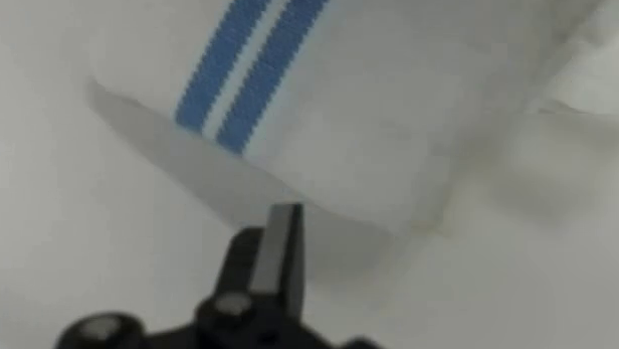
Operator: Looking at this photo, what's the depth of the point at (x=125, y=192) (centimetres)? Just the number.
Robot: 26.7
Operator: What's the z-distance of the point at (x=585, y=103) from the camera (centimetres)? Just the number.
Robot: 29.2
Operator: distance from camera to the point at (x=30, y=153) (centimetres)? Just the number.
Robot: 25.5
